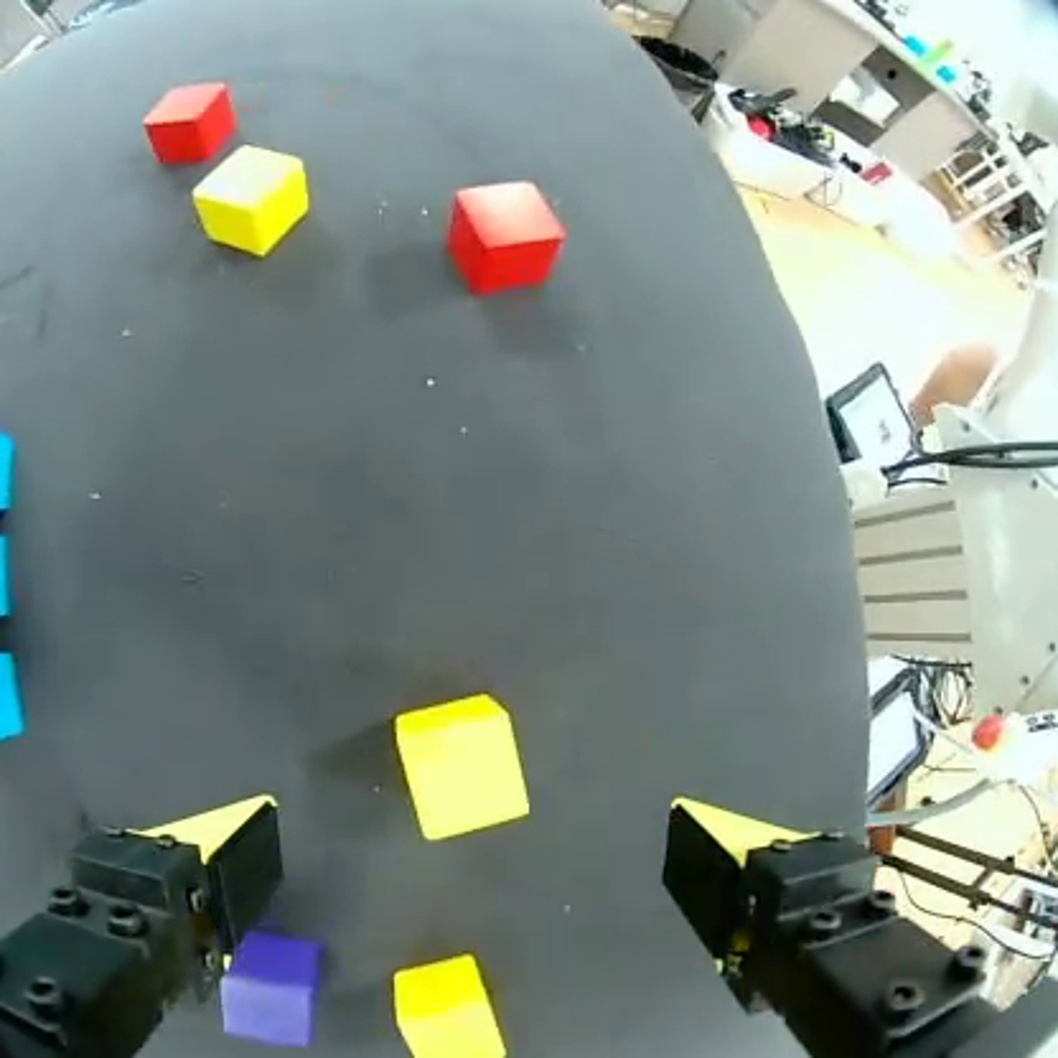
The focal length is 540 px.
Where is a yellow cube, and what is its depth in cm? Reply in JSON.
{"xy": [461, 766], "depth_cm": 13.6}
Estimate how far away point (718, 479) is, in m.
0.19
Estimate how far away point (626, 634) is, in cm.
17.7
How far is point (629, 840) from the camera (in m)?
0.18
